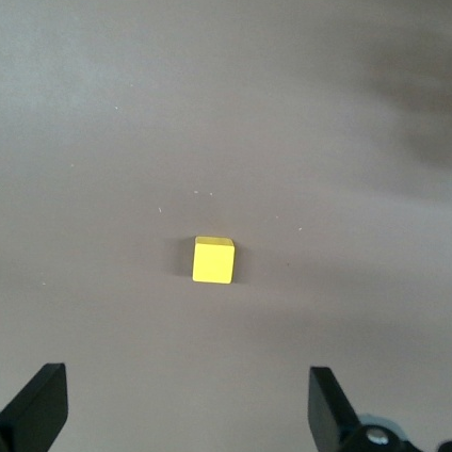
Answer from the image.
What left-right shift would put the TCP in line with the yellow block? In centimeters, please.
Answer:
Right by 0.9 cm.
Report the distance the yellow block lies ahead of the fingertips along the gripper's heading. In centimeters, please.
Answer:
35.6 cm.
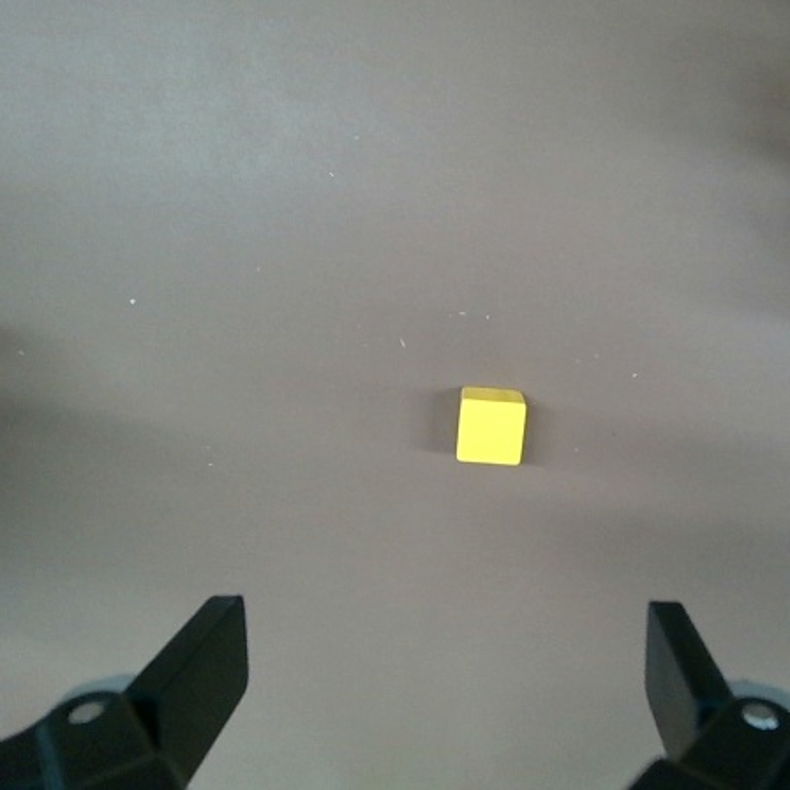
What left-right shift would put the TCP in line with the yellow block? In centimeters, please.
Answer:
Right by 0.9 cm.
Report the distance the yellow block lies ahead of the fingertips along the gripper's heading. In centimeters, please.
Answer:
35.7 cm.
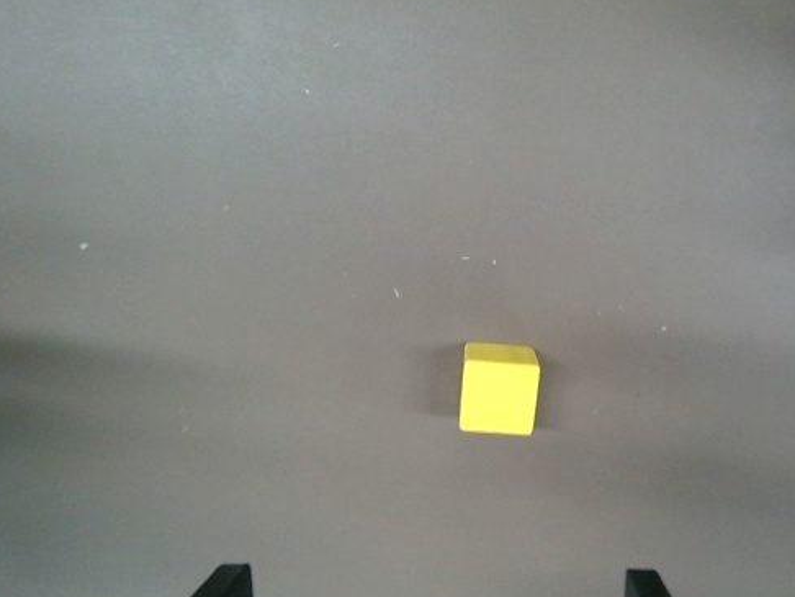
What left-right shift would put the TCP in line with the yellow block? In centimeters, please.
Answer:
Right by 2.4 cm.
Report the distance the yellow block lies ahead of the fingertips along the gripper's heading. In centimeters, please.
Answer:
25.4 cm.
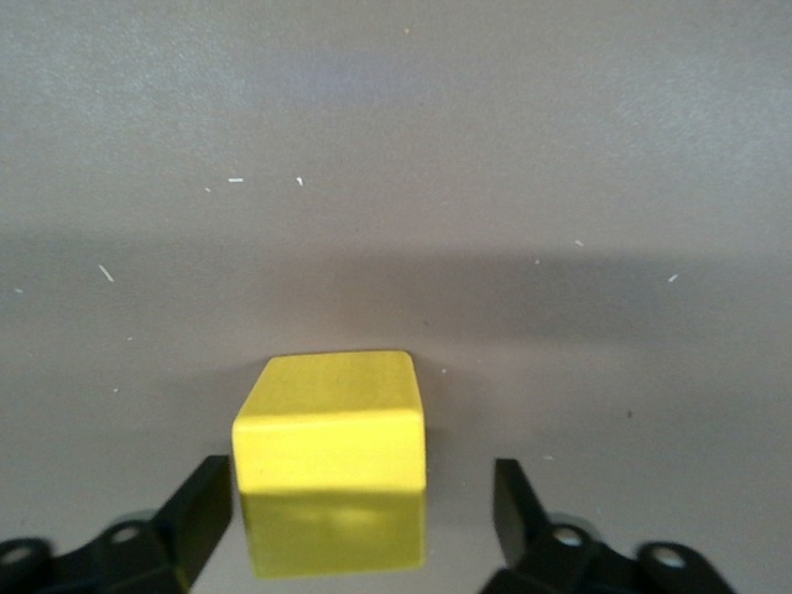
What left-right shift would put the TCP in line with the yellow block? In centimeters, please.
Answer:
Left by 0.8 cm.
